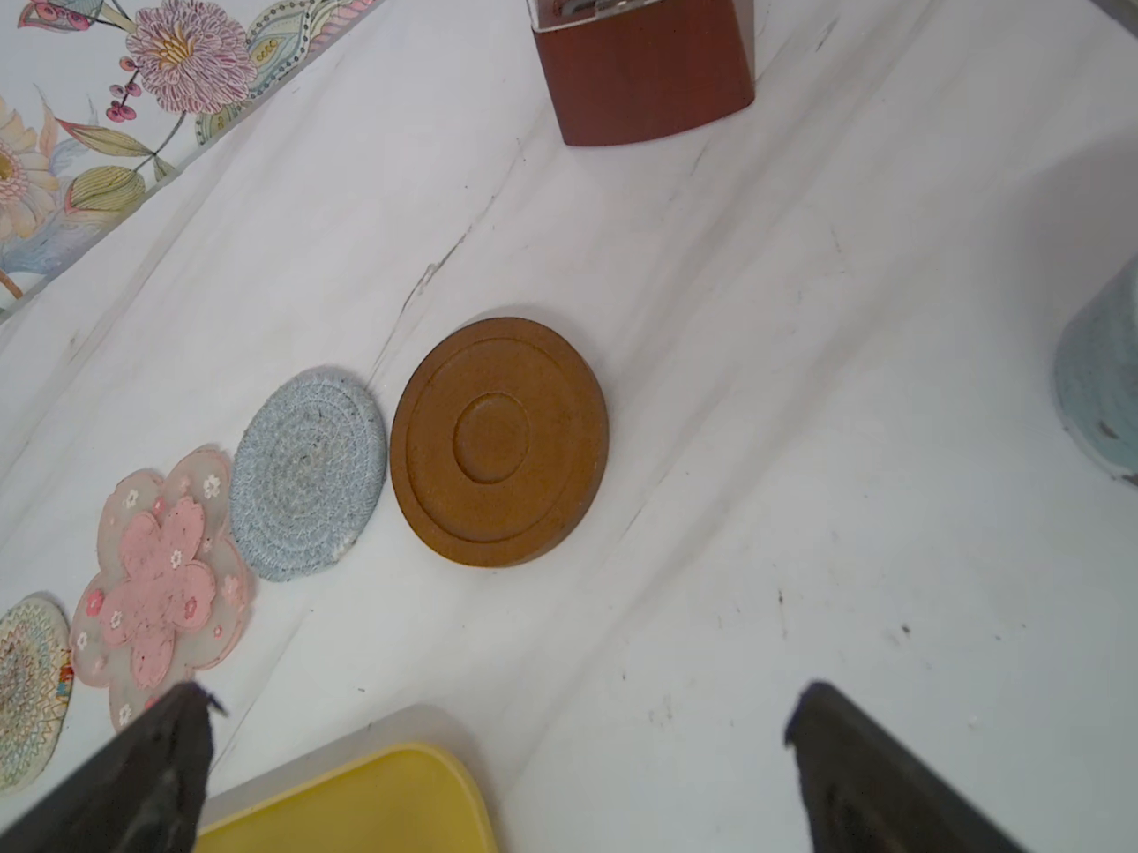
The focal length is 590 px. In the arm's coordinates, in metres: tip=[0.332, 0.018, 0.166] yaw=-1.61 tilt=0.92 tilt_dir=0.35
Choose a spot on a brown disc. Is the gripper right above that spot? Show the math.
Brown disc: at (502, 432)
Where the gripper would land: (667, 659)
Error right in the image ≈ -0.065 m
Error up in the image ≈ 0.089 m
Image right, in the arm's axes = (cos(yaw), sin(yaw)) = (cos(-1.61), sin(-1.61)) = (-0.039, -0.999)
Image up, in the arm's axes = (-sin(yaw), cos(yaw)) = (0.999, -0.039)
Move = error right × image right + error up × image up = -0.065 × (-0.039, -0.999) + 0.089 × (0.999, -0.039) = (0.091, 0.061) m
Target = tip + move = (0.332, 0.018) + (0.091, 0.061) = (0.423, 0.079) m
Length of the move = √(0.091² + 0.061²) = 0.110 m
Lined up (within 0.02 m)? 0.110 ≥ 0.02, so no
